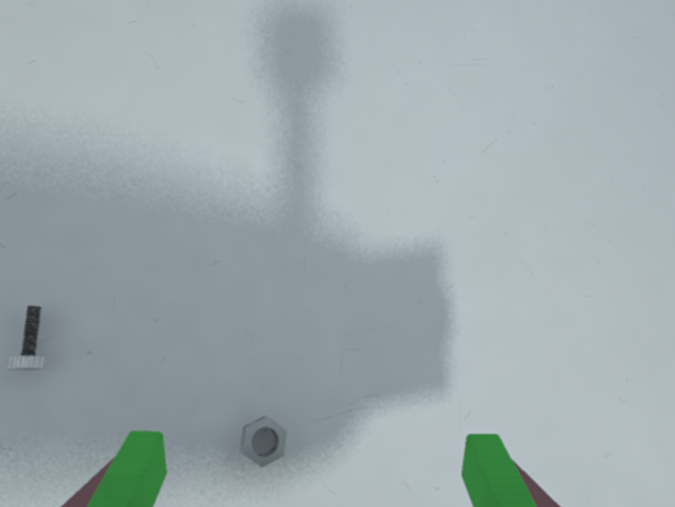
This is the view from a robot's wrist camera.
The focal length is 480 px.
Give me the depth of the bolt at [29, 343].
166 mm
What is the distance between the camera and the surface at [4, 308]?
174 mm
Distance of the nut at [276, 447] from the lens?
185 mm
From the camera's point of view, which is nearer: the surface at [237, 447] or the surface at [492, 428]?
the surface at [237, 447]
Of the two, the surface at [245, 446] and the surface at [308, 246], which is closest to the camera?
the surface at [245, 446]
